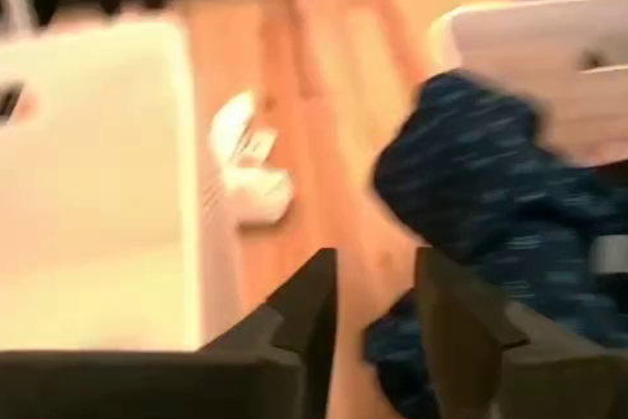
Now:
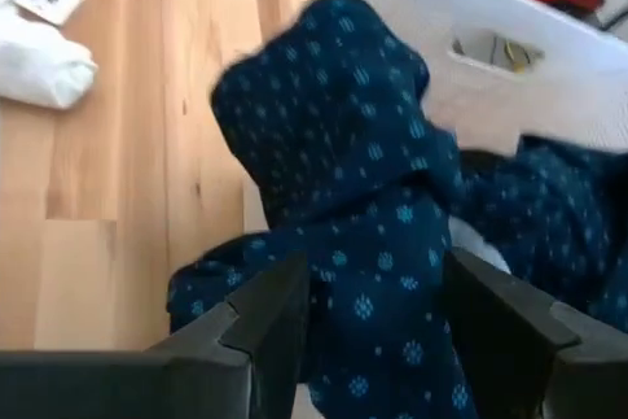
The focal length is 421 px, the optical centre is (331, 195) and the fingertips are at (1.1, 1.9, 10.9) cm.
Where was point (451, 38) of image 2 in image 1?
[580, 57]
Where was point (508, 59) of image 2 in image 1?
out of view
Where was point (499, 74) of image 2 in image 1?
out of view
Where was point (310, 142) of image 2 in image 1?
[446, 200]
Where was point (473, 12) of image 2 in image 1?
[606, 24]
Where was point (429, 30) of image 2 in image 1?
[557, 59]
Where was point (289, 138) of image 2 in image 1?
[430, 201]
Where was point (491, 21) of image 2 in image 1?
out of view
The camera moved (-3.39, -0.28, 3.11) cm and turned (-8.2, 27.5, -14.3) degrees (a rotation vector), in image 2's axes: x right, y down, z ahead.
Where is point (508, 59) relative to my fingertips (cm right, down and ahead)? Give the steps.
Match in image 1: out of view, so can't triangulate
Depth: about 30.7 cm
Right of the camera = (x - centre x) * depth / focal length = (508 - 331) * 30.7 / 421 = 12.9 cm
Down from the camera = (y - centre y) * depth / focal length = (59 - 195) * 30.7 / 421 = -9.9 cm
Offset = (right, down, depth) - fingertips = (12.9, -9.9, 30.7) - (1.1, 1.9, 10.9) = (11.8, -11.8, 19.8) cm
If I closed now, would that point be between the fingertips? no
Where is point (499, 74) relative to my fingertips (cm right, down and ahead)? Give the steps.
Match in image 1: out of view, so can't triangulate
Depth: about 31.5 cm
Right of the camera = (x - centre x) * depth / focal length = (499 - 331) * 31.5 / 421 = 12.6 cm
Down from the camera = (y - centre y) * depth / focal length = (74 - 195) * 31.5 / 421 = -9.1 cm
Offset = (right, down, depth) - fingertips = (12.6, -9.1, 31.5) - (1.1, 1.9, 10.9) = (11.5, -11.0, 20.6) cm
If I closed now, would that point be between the fingertips? no
